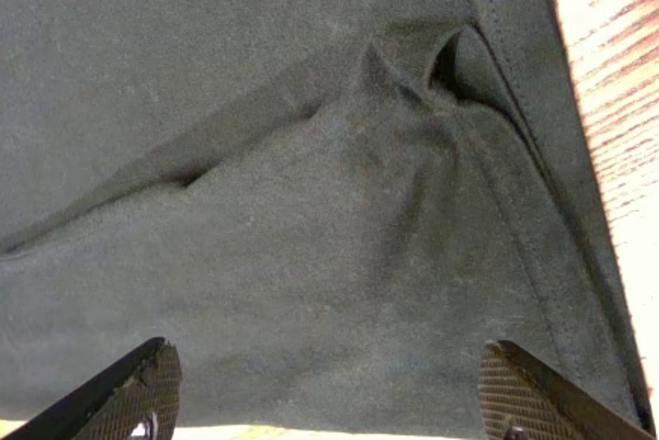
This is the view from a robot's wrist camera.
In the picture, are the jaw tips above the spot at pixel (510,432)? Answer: yes
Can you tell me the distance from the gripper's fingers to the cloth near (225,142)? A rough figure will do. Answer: ~4 in
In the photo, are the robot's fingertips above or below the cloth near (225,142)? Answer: below
